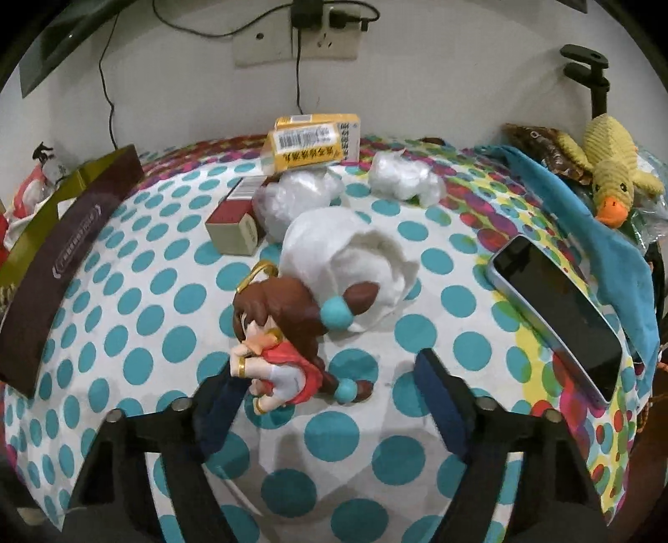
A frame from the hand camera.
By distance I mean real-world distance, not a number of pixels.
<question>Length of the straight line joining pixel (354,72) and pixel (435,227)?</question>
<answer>Roughly 0.252 meters</answer>
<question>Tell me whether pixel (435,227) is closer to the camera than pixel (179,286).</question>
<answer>No</answer>
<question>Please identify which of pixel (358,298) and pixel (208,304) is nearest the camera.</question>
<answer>Pixel (358,298)</answer>
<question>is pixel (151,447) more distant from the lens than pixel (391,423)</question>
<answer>No</answer>
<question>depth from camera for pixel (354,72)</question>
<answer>Roughly 0.257 meters</answer>
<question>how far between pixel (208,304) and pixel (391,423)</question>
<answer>Roughly 0.125 meters</answer>
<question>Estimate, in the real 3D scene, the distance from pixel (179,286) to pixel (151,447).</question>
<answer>Roughly 0.126 meters</answer>
